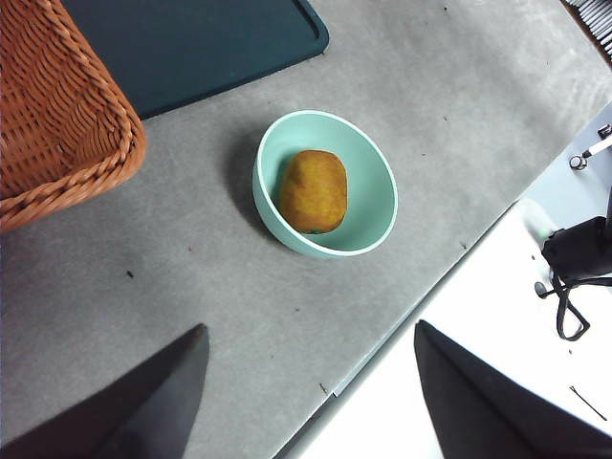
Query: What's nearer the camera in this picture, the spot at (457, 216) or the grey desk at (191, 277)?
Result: The grey desk at (191, 277).
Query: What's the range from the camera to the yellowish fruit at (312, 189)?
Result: Roughly 32.9 centimeters.
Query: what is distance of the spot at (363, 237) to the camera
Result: Roughly 34.7 centimeters.
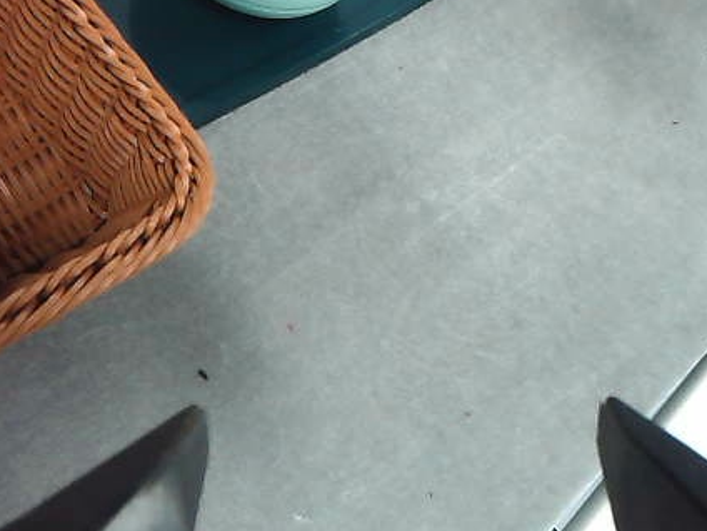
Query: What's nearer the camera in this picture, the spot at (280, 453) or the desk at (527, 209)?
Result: The spot at (280, 453).
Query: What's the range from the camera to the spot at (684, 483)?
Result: Roughly 9.1 centimeters.
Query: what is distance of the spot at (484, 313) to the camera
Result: Roughly 37.5 centimeters.
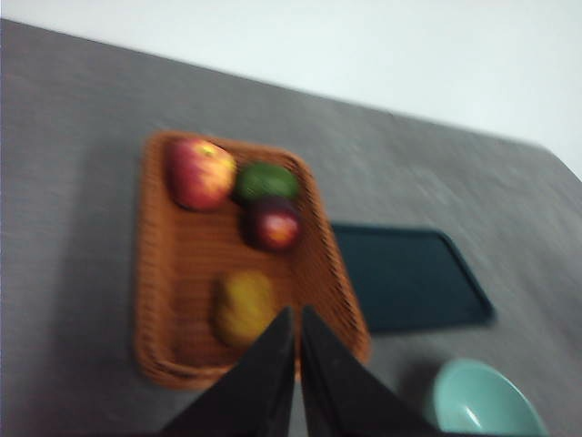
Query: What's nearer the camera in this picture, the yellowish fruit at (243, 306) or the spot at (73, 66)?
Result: The yellowish fruit at (243, 306).
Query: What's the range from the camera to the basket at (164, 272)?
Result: Roughly 37.4 centimeters.
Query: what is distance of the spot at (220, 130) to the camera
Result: Roughly 61.3 centimeters.
